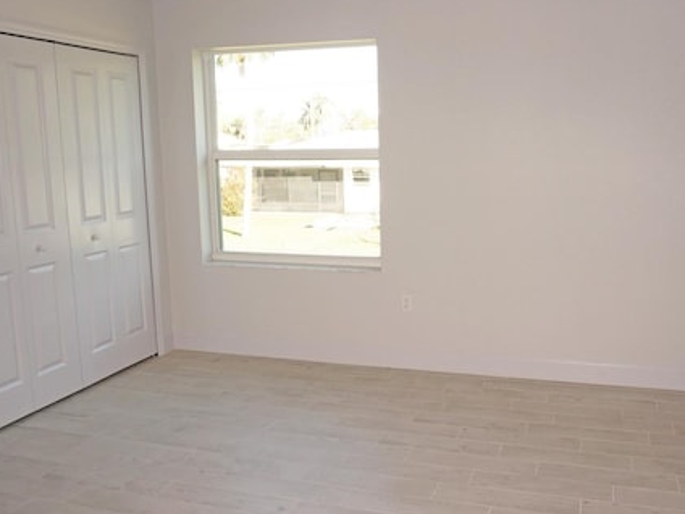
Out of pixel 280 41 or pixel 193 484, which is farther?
pixel 280 41

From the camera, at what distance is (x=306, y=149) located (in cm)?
451

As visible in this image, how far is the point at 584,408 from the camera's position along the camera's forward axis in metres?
3.59

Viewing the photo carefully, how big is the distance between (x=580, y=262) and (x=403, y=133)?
1329 millimetres

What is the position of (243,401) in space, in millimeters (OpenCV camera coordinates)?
(-558, 821, 3907)

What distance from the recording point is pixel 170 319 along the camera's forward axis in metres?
4.91

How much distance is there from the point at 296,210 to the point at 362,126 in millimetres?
744

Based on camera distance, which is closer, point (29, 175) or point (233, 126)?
point (29, 175)

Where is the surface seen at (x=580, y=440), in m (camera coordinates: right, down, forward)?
(1.16, 0.90, 3.21)

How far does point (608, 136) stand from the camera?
3707 millimetres

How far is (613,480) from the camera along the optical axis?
2809 millimetres

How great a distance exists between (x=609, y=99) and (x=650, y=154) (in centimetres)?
38

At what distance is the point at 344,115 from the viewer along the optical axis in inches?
173

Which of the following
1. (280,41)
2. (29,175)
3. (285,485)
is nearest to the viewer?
(285,485)

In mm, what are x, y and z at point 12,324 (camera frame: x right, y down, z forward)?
(-1686, 344, 3638)

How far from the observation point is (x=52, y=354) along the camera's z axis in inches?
154

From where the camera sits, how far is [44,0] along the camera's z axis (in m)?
3.74

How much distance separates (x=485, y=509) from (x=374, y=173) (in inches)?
91.9

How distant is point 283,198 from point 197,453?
6.37ft

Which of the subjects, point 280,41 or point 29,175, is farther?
point 280,41

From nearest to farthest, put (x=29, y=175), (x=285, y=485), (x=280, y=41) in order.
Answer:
1. (x=285, y=485)
2. (x=29, y=175)
3. (x=280, y=41)

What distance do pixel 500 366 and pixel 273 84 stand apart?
2367 mm

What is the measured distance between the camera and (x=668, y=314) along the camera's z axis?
3741 millimetres
